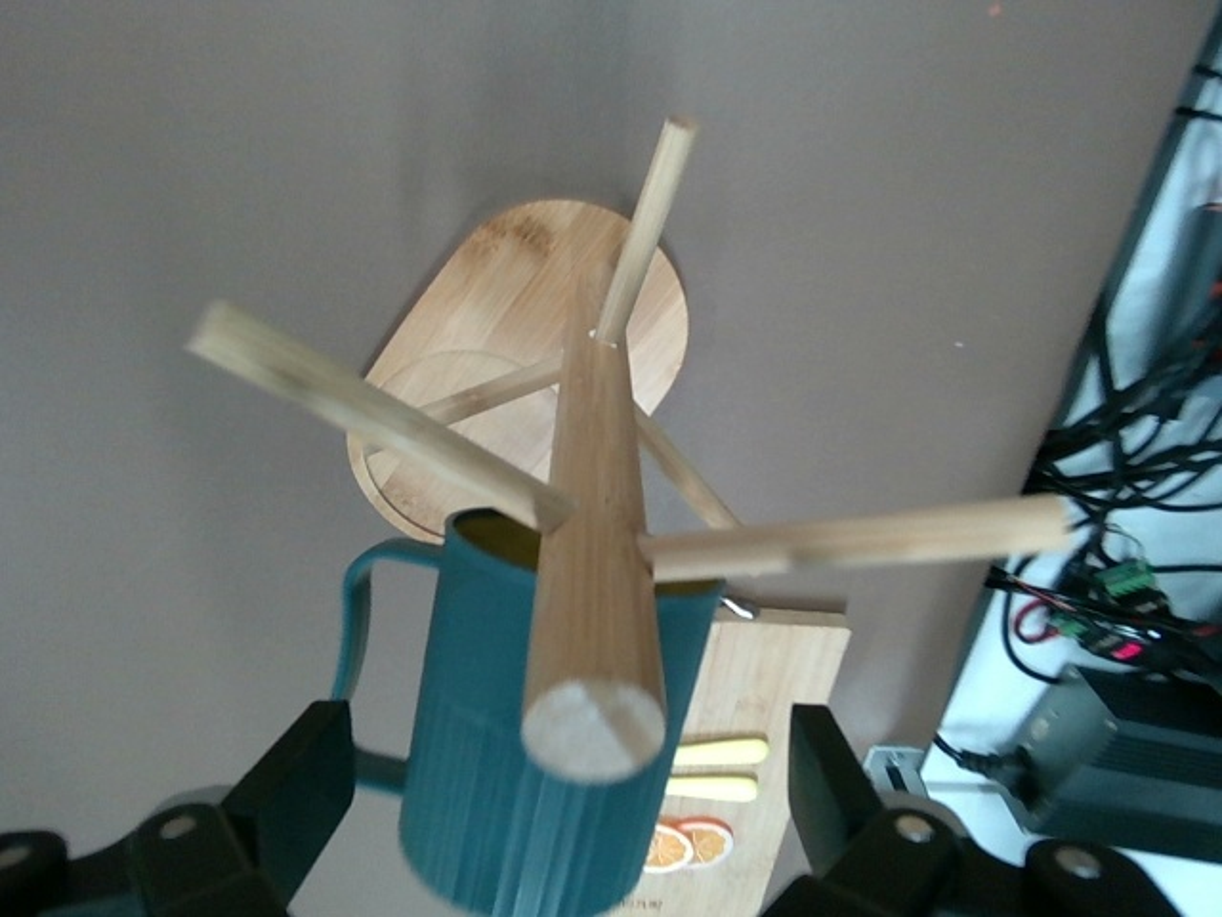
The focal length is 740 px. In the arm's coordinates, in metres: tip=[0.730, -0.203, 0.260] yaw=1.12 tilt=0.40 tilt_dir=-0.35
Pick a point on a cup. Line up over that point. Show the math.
Cup: at (506, 839)
Going straight down, the gripper lands at: (570, 746)
Offset right in the picture ≈ -0.014 m
Offset up in the picture ≈ -0.017 m
Picture right, in the arm's axes = (cos(yaw), sin(yaw)) = (cos(1.12), sin(1.12)) = (0.436, 0.900)
Picture up, in the arm's axes = (-sin(yaw), cos(yaw)) = (-0.900, 0.436)
Move = offset right × picture right + offset up × picture up = -0.014 × (0.436, 0.900) + (-0.017) × (-0.900, 0.436) = (0.009, -0.020) m
New position = tip + move = (0.730, -0.203) + (0.009, -0.020) = (0.739, -0.223) m
Length of the move = √(0.009² + (-0.020)²) = 0.022 m
Lined up already (within 0.02 m)? 0.022 ≥ 0.02, so no
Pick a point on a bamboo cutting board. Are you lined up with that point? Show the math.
Bamboo cutting board: at (770, 663)
Going straight down, the gripper lands at: (570, 746)
Offset right in the picture ≈ 0.118 m
Offset up in the picture ≈ -0.207 m (measured parallel to the ground, though from here the point appears above the landing spot)
Picture right, in the arm's axes = (cos(yaw), sin(yaw)) = (cos(1.12), sin(1.12)) = (0.436, 0.900)
Picture up, in the arm's axes = (-sin(yaw), cos(yaw)) = (-0.900, 0.436)
Move = offset right × picture right + offset up × picture up = 0.118 × (0.436, 0.900) + (-0.207) × (-0.900, 0.436) = (0.238, 0.016) m
New position = tip + move = (0.730, -0.203) + (0.238, 0.016) = (0.968, -0.187) m
Length of the move = √(0.238² + 0.016²) = 0.239 m
Lined up (within 0.02 m)? 0.239 ≥ 0.02, so no
